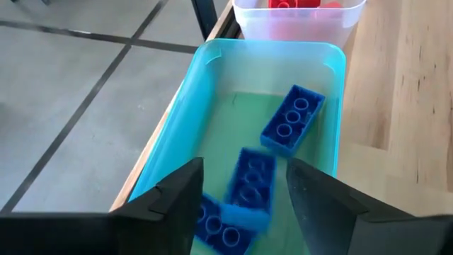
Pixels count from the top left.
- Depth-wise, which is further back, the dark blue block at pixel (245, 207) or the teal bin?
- The teal bin
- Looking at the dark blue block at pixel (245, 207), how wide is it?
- 0.035 m
